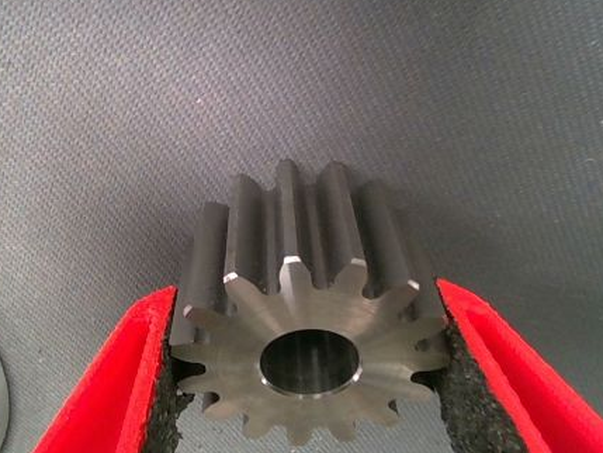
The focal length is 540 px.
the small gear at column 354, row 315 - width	1.6 inches
